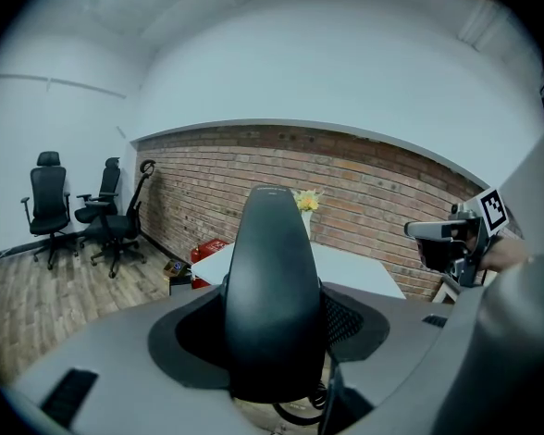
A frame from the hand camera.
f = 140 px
Measured in 3D, the distance from point [155, 192] to the handset at [270, 285] is 192.2cm.
From the look of it, the handset at [270, 285] is 8.7cm from the camera.
Between point [147, 224] and point [253, 118], the one more in the foreground is point [253, 118].
The camera sees point [179, 123] at a depth of 91.5cm.
As the crow flies, point [147, 224] to point [195, 249] is 123.0cm.
The distance from point [271, 190] to point [253, 118] is 79.1cm.
Point [146, 212] and point [179, 123] are 133.2cm apart.
Of point [271, 190] and point [155, 192], nearest the camera position is point [271, 190].
